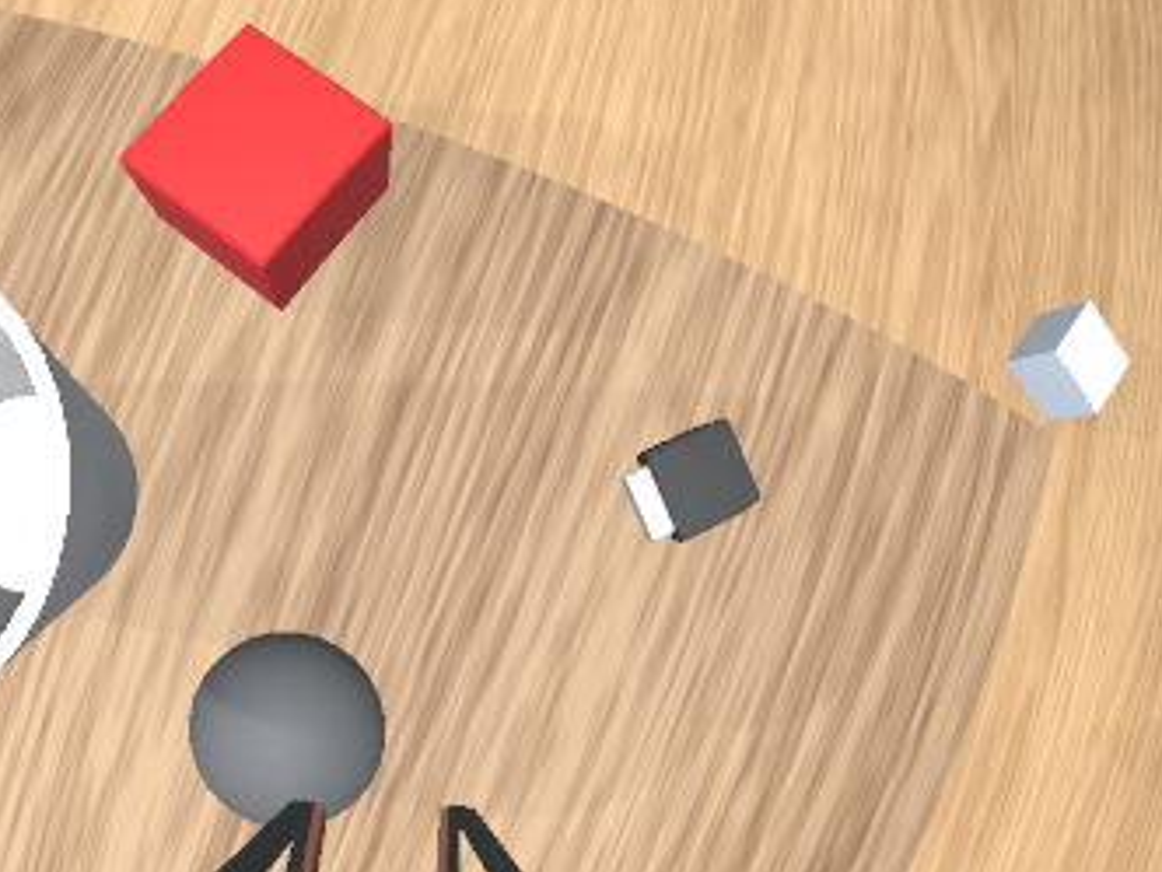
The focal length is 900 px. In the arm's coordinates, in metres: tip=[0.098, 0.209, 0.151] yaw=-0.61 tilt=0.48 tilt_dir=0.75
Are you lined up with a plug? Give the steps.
Plug: at (691, 481)
Where the gripper would land: (377, 696)
Error right in the picture ≈ 0.073 m
Error up in the picture ≈ 0.046 m
Picture right, in the arm's axes = (cos(yaw), sin(yaw)) = (cos(-0.61), sin(-0.61)) = (0.820, -0.573)
Picture up, in the arm's axes = (-sin(yaw), cos(yaw)) = (0.573, 0.820)
Move = error right · picture right + error up · picture up = 0.073 · (0.820, -0.573) + 0.046 · (0.573, 0.820) = (0.086, -0.004) m
New position = tip + move = (0.098, 0.209) + (0.086, -0.004) = (0.184, 0.205) m
Length of the move = √(0.086² + (-0.004)²) = 0.086 m
Lined up (within 0.02 m)? 0.086 ≥ 0.02, so no
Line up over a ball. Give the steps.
Ball: at (285, 726)
Where the gripper would land: (377, 696)
Error right in the picture ≈ -0.018 m
Error up in the picture ≈ -0.003 m
Picture right, in the arm's axes = (cos(yaw), sin(yaw)) = (cos(-0.61), sin(-0.61)) = (0.820, -0.573)
Picture up, in the arm's axes = (-sin(yaw), cos(yaw)) = (0.573, 0.820)
Move = error right · picture right + error up · picture up = -0.018 · (0.820, -0.573) + (-0.003) · (0.573, 0.820) = (-0.016, 0.008) m
New position = tip + move = (0.098, 0.209) + (-0.016, 0.008) = (0.082, 0.217) m
Length of the move = √((-0.016)² + 0.008²) = 0.018 m
Lined up already (within 0.02 m)? 0.018 < 0.02, so yes
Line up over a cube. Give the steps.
Cube: at (264, 162)
Where the gripper would land: (377, 696)
Error right in the picture ≈ -0.024 m
Error up in the picture ≈ 0.106 m
Picture right, in the arm's axes = (cos(yaw), sin(yaw)) = (cos(-0.61), sin(-0.61)) = (0.820, -0.573)
Picture up, in the arm's axes = (-sin(yaw), cos(yaw)) = (0.573, 0.820)
Move = error right · picture right + error up · picture up = -0.024 · (0.820, -0.573) + 0.106 · (0.573, 0.820) = (0.041, 0.101) m
New position = tip + move = (0.098, 0.209) + (0.041, 0.101) = (0.139, 0.310) m
Length of the move = √(0.041² + 0.101²) = 0.109 m
Lined up already (within 0.02 m)? 0.109 ≥ 0.02, so no
